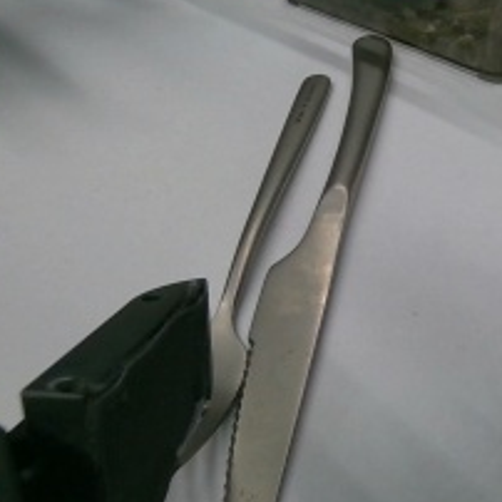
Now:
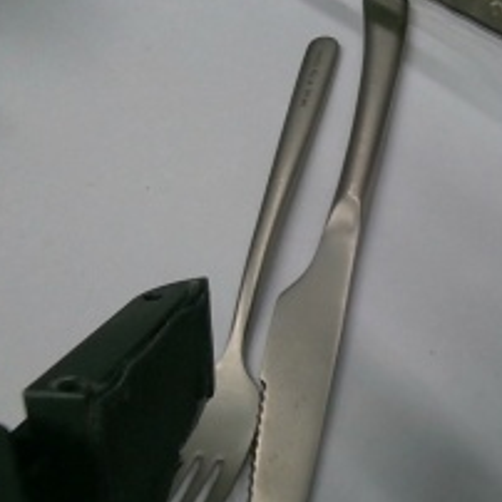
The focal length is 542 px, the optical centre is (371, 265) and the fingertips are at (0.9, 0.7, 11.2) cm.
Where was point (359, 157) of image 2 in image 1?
[347, 158]
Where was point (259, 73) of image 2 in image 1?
[258, 102]
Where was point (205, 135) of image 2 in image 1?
[206, 148]
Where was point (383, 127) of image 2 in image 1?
[369, 138]
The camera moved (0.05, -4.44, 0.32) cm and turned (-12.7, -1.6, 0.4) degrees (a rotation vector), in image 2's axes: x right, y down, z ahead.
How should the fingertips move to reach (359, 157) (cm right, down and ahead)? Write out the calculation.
Match in image 1: (347, 158)
Lens distortion: small
With the camera's turn undone = (347, 158) rotated by (12.7, 1.6, -0.4) degrees = (360, 25)
Parallax in y = 25 − 157 = -132 px
Pixels from centre = 25 − 265 = -240 px
Depth = (focal length × move down − pixels from centre × move ahead) ÷ parallax = (542 × (-4.44) − (-240) × 0.32) ÷ (-132) = (-2406.48 − (-76.8)) ÷ (-132) = -2329.68 ÷ (-132) = 17.6 cm
Right of the camera = (x − centre x) × depth ÷ focal length = (359 − 371) × 17.6 ÷ 542 = -0.4 cm
Down from the camera = (y − centre y) × depth ÷ focal length = (157 − 265) × 17.6 ÷ 542 = -3.5 cm
From the fingertips = (right, down, depth) − fingertips = (-0.4, -3.5, 17.6) − (0.9, 0.7, 11.2) = (-1.3, -4.2, 6.4) cm
If I closed now, would that point be between the fingertips? no
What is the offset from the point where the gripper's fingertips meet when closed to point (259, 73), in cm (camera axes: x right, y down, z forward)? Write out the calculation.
Match in image 1: (258, 102)
Lens distortion: small
With the camera's turn undone = (258, 102) rotated by (12.7, 1.6, -0.4) degrees = (262, -39)
Parallax in y = -39 − 73 = -112 px
Pixels from centre = -39 − 265 = -304 px
Depth = (focal length × move down − pixels from centre × move ahead) ÷ parallax = (542 × (-4.44) − (-304) × 0.32) ÷ (-112) = (-2406.48 − (-97.28)) ÷ (-112) = -2309.2 ÷ (-112) = 20.6 cm
Right of the camera = (x − centre x) × depth ÷ focal length = (259 − 371) × 20.6 ÷ 542 = -4.3 cm
Down from the camera = (y − centre y) × depth ÷ focal length = (73 − 265) × 20.6 ÷ 542 = -7.3 cm
From the fingertips = (right, down, depth) − fingertips = (-4.3, -7.3, 20.6) − (0.9, 0.7, 11.2) = (-5.2, -8.0, 9.4) cm
If I closed now, would that point be between the fingertips? no
